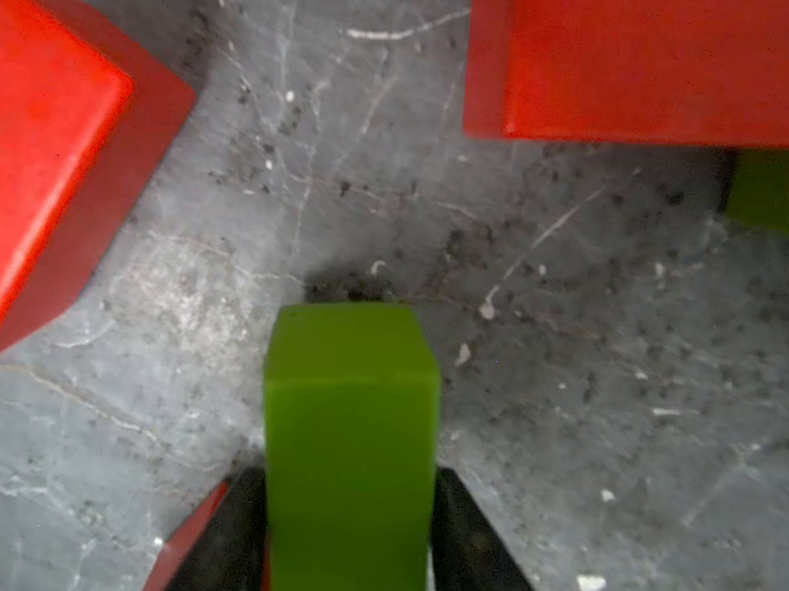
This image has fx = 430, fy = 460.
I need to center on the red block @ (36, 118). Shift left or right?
left

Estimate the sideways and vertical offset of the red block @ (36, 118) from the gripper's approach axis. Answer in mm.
You'd move 51 mm left and 74 mm up.

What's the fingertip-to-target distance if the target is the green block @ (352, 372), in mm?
Looks like 38 mm.

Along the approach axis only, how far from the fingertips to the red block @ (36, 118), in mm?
It's 5 mm.

